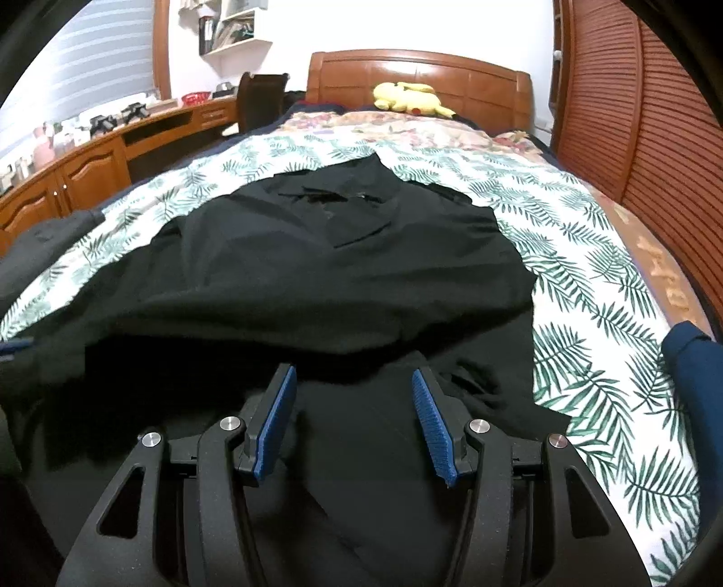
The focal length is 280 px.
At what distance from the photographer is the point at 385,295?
179 millimetres

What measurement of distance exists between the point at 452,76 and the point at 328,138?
108.1 cm

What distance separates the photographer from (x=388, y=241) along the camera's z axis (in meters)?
0.268

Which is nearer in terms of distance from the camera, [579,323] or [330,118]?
[579,323]

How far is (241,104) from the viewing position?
1024mm

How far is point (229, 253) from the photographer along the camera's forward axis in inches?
10.64

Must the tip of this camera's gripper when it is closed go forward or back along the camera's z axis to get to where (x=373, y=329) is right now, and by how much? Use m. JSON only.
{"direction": "forward", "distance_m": 0.033}

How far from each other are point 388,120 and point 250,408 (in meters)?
1.499

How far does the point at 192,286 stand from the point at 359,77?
1.794 m

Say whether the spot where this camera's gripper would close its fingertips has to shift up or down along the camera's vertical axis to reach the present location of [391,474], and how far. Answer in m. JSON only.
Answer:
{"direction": "down", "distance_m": 0.039}

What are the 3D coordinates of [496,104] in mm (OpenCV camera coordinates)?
(863, -1185, 1202)

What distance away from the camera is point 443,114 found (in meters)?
1.224

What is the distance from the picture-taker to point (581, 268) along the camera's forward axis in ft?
0.937

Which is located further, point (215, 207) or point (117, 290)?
point (215, 207)

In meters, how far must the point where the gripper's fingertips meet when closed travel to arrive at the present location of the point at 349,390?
0.018

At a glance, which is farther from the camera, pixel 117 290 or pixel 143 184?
pixel 143 184

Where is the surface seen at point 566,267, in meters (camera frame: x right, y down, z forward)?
(0.284, -0.043, 0.289)

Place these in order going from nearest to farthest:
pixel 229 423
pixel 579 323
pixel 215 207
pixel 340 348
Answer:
pixel 229 423 < pixel 340 348 < pixel 579 323 < pixel 215 207

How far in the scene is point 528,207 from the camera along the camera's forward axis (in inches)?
16.27

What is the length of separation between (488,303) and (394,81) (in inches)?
68.81

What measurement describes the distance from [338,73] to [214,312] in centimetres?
193.0

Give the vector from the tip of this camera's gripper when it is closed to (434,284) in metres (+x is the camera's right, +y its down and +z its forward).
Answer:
(0.058, -0.048, 0.072)

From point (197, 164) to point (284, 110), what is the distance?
0.998 meters

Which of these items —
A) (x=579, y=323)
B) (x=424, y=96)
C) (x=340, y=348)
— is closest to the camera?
(x=340, y=348)

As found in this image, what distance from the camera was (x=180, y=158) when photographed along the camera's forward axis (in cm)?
124.2

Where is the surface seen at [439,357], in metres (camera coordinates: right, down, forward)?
(0.056, 0.038, 0.175)

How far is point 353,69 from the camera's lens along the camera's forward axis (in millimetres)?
1332
